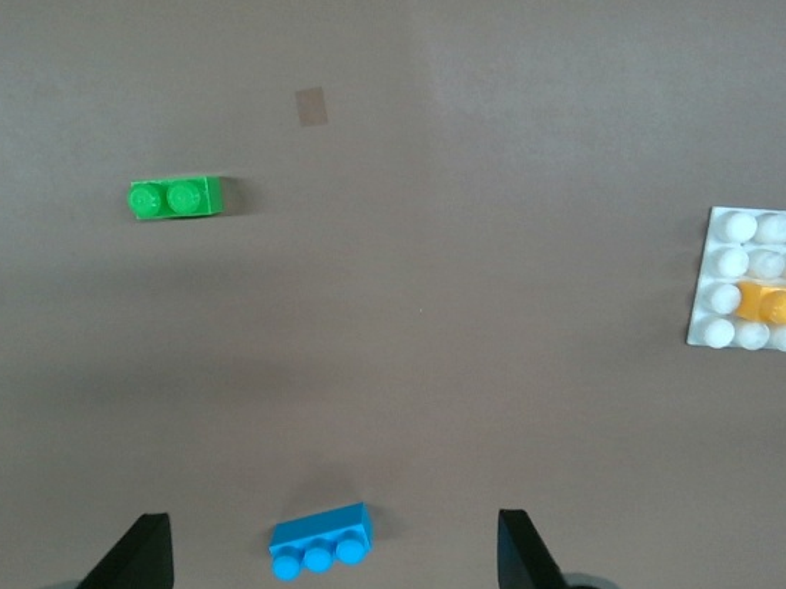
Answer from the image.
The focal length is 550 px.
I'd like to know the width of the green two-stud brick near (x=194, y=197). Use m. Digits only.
0.03
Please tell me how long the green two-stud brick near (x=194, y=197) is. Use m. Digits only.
0.07
